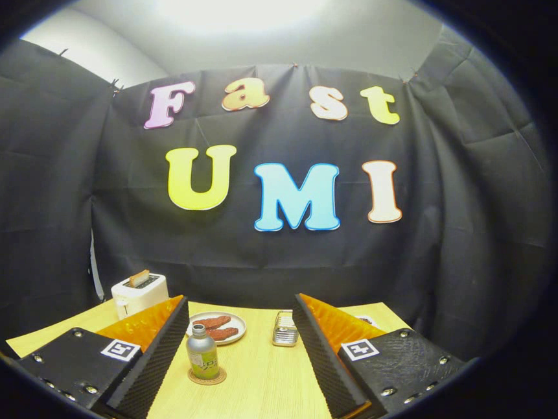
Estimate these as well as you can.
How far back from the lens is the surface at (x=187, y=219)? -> Roughly 826 mm
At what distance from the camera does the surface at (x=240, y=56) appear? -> Roughly 2086 mm
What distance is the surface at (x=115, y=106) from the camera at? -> Roughly 943 mm
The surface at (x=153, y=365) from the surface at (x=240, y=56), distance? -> Roughly 3194 mm
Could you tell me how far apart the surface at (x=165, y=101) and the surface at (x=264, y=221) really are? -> Roughly 963 mm
